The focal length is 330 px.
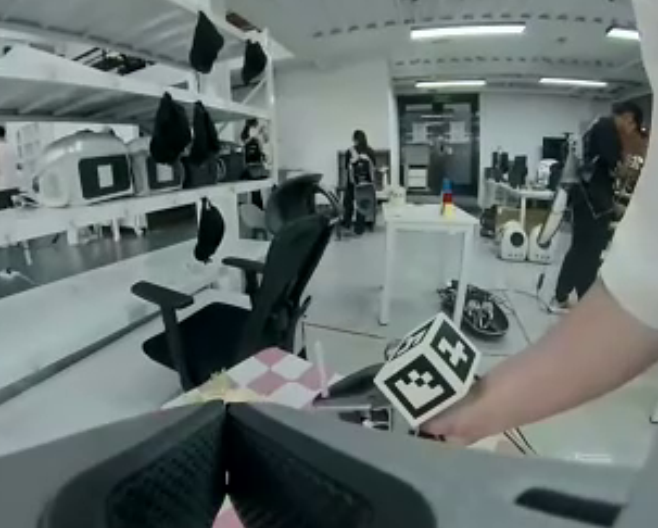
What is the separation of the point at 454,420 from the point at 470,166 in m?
5.340

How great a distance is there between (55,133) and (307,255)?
14.837 feet

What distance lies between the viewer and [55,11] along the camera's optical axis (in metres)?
0.774

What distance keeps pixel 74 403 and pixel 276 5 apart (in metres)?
3.769

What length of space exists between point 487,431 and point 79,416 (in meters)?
1.373

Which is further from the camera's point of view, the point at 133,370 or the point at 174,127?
the point at 133,370

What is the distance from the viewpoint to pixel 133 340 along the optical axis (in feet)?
5.200

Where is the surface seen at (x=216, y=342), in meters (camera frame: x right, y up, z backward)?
(-0.428, -0.315, -1.222)

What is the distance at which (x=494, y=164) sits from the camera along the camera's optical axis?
5045mm

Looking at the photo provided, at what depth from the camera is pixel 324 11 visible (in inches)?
126.22

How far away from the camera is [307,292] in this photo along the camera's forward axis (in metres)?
2.852

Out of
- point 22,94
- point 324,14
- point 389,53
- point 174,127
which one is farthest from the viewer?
point 389,53

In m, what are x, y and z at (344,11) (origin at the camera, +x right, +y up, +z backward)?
(0.349, 2.799, -3.237)

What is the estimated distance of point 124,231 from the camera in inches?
143.86

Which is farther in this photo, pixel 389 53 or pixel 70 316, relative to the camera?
pixel 389 53

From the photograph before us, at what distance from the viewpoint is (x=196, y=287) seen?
4.334 feet

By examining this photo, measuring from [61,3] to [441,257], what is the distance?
391.1cm

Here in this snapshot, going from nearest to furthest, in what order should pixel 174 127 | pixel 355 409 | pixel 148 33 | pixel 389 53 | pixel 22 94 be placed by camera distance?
1. pixel 355 409
2. pixel 22 94
3. pixel 174 127
4. pixel 148 33
5. pixel 389 53

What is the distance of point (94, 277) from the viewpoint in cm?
126.2

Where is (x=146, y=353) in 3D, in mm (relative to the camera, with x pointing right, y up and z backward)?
(-681, -362, -1111)

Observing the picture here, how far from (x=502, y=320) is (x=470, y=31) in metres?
2.719

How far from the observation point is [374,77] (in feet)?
14.283

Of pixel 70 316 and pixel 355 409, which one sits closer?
pixel 355 409
